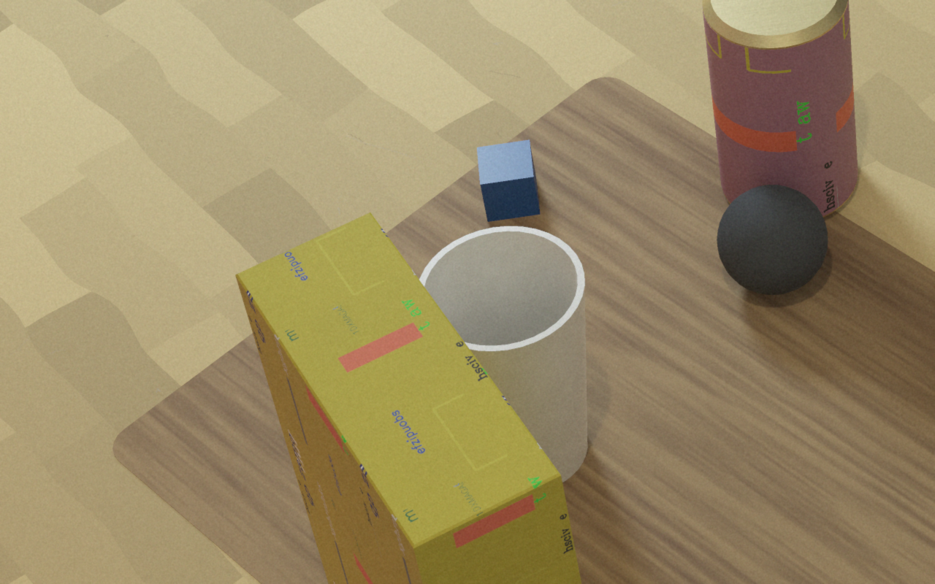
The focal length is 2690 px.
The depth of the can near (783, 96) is 4.0 feet.
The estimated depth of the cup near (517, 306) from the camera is 3.9 feet.
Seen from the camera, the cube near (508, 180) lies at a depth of 4.3 feet.
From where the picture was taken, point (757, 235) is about 4.0 feet away.
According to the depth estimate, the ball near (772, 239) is 4.0 feet from the camera.
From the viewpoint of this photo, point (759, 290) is 4.1 feet away.
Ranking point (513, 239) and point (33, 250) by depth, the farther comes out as point (33, 250).
